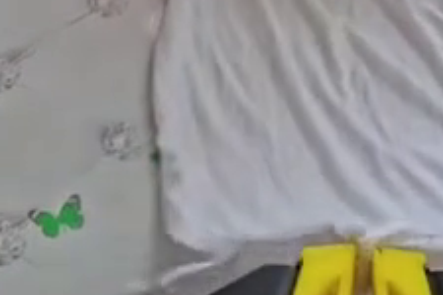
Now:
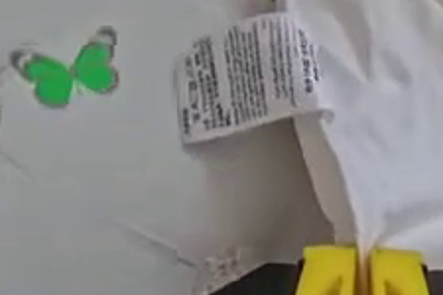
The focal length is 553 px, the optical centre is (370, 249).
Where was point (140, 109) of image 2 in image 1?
[100, 239]
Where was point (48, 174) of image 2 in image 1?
[51, 270]
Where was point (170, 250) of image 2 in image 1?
out of view
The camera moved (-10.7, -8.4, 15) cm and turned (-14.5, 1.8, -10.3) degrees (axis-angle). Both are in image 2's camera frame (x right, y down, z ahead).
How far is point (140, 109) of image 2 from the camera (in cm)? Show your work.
Match in image 1: (100, 239)
Lens distortion: too large to triangulate
Depth by eye ≈ 19.3 cm
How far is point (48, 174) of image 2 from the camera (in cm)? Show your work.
Match in image 1: (51, 270)
Lens distortion: too large to triangulate
Depth by eye ≈ 17.3 cm
